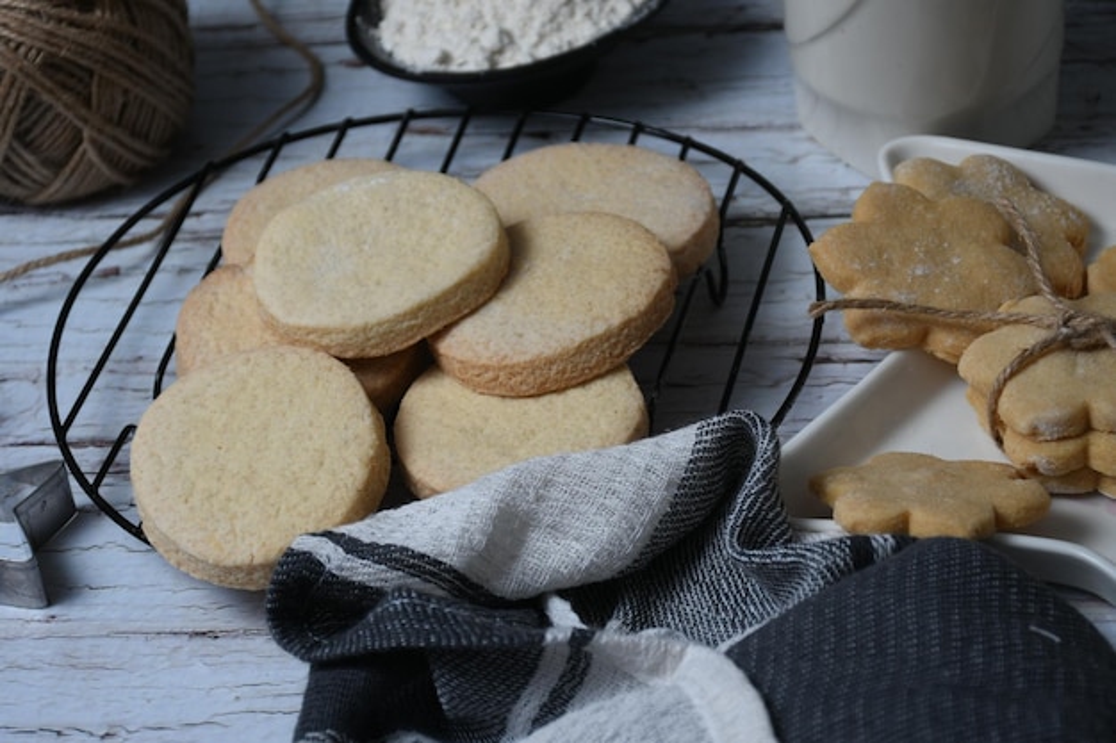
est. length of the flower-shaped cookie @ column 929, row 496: 59 mm.
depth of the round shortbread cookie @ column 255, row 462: 584 mm.
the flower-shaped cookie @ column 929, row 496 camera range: 557 mm.
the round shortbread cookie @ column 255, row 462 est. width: 67 mm.
